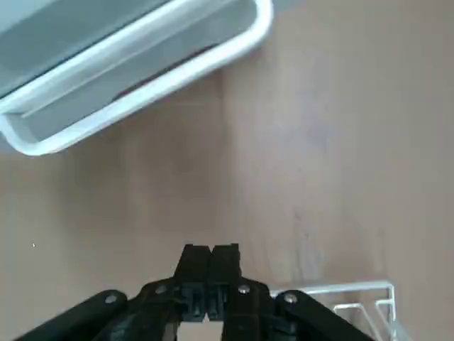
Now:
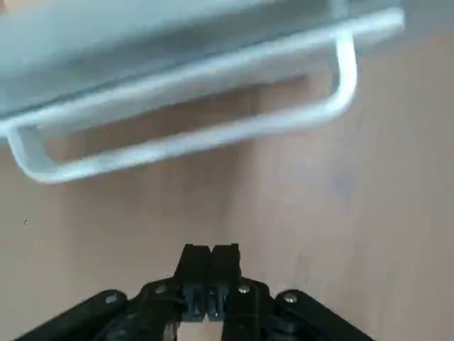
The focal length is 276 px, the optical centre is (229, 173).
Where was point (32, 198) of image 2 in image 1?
[34, 220]
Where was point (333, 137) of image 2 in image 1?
[298, 95]
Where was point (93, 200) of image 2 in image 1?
[92, 208]
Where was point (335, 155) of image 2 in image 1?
[304, 112]
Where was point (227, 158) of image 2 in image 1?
[206, 137]
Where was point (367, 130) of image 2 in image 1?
[327, 82]
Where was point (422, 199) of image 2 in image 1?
[392, 134]
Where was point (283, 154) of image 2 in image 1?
[257, 122]
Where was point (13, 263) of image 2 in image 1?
[29, 287]
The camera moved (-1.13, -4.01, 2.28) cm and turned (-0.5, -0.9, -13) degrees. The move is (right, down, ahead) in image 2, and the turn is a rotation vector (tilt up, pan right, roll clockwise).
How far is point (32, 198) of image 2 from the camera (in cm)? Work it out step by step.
Match in image 1: (34, 220)
Lens distortion: small
With the camera's turn undone = (34, 220) rotated by (0.5, 0.9, 13) degrees = (35, 173)
Parallax in y = 173 - 198 = -25 px
Pixels from centre = 173 - 173 = 0 px
Depth = (focal length * move down - pixels from centre * move ahead) / parallax = (276 * (-4.01) - 0 * 2.28) / (-25) = (-1106.76 - 0) / (-25) = -1106.76 / (-25) = 44.3 cm
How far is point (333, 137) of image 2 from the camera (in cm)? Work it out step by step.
Match in image 1: (298, 95)
Lens distortion: small
With the camera's turn undone = (298, 95) rotated by (0.5, 0.9, 13) degrees = (319, 110)
Parallax in y = 110 - 137 = -27 px
Pixels from centre = 110 - 173 = -63 px
Depth = (focal length * move down - pixels from centre * move ahead) / parallax = (276 * (-4.01) - (-63) * 2.28) / (-27) = (-1106.76 - (-143.64)) / (-27) = -963.12 / (-27) = 35.7 cm
